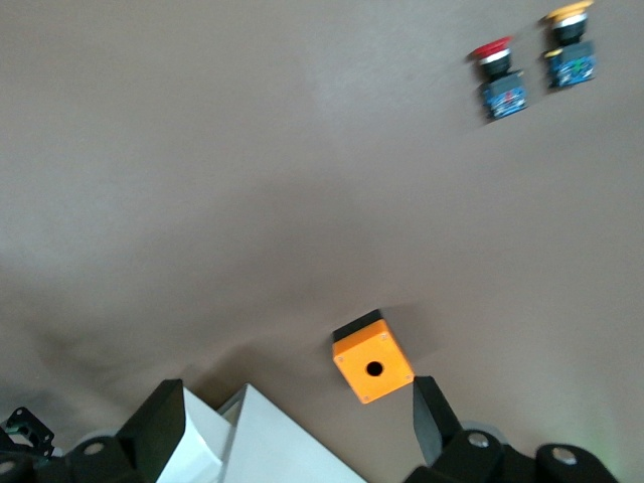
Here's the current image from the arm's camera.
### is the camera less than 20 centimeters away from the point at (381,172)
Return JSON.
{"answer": false}

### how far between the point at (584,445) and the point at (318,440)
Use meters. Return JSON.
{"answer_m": 0.397}

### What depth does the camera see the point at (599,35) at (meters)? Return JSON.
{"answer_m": 0.424}

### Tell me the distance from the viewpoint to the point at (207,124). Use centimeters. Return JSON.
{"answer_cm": 44.9}

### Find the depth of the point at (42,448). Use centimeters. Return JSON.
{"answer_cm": 48.2}

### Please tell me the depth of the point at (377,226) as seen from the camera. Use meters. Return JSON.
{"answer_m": 0.483}

